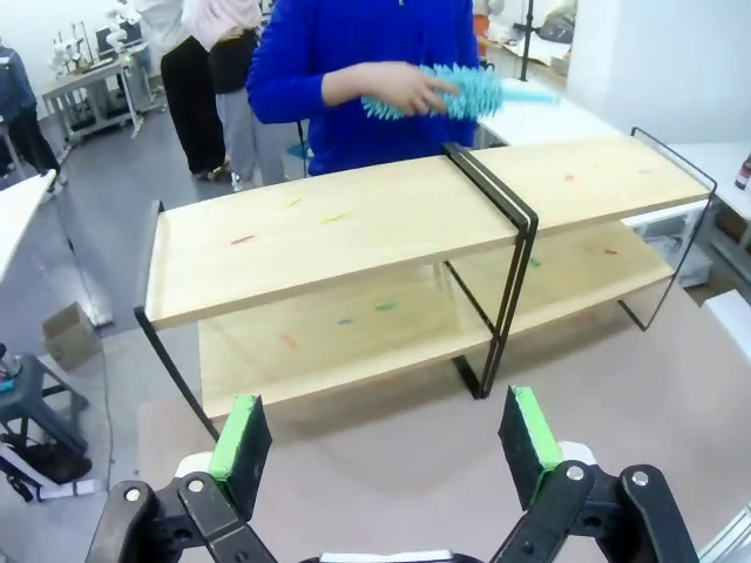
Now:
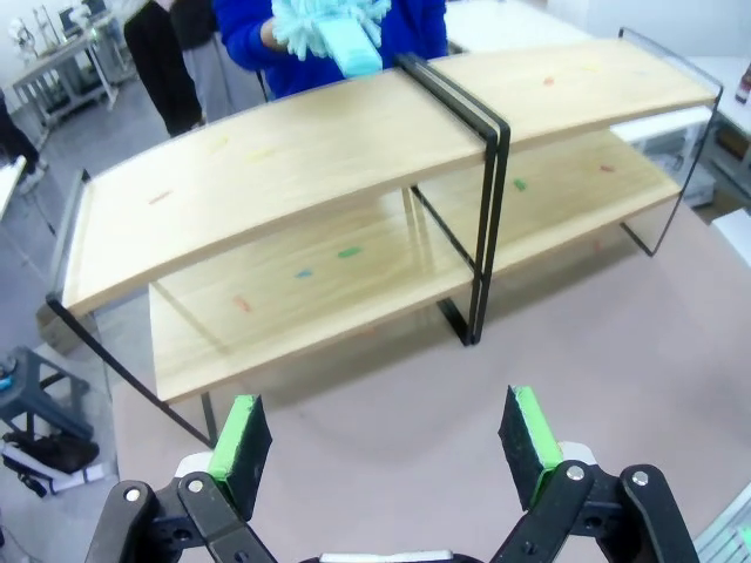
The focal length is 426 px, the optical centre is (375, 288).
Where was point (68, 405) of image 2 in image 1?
[67, 418]
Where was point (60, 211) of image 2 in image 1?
[75, 229]
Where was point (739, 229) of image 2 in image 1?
[732, 309]
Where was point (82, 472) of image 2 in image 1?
[72, 484]
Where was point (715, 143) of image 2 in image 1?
[714, 226]
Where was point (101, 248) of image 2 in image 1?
[185, 275]
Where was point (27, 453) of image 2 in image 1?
[21, 456]
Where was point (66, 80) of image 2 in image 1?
[94, 100]
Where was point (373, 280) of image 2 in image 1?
[406, 334]
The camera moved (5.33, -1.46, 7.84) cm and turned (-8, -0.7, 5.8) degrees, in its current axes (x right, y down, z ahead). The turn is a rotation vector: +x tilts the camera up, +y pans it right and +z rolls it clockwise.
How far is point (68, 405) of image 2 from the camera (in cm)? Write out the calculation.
In image 1: (67, 418)
Lens distortion: too large to triangulate
Depth ≈ 143.4 cm
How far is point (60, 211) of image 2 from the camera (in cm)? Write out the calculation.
In image 1: (75, 229)
Lens distortion: too large to triangulate
Depth ≈ 253.5 cm
